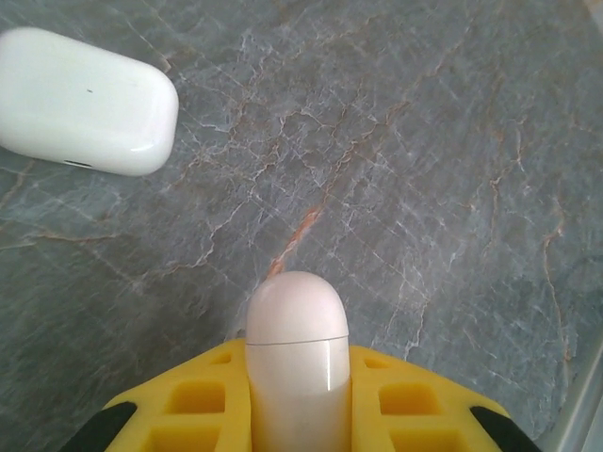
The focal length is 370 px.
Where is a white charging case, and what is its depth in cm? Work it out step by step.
Position in the image: (85, 105)
Edges: (72, 163), (94, 47)
Size in the image = sqrt((94 - 72)**2 + (163 - 47)**2) = 118 px
Real size ~ 4.2 cm
Distance = focal length * real size / size in the image = 370 * 4.2 / 118 = 13.2 cm
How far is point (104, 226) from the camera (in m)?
0.134
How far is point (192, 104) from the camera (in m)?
0.164
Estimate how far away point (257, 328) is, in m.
0.073
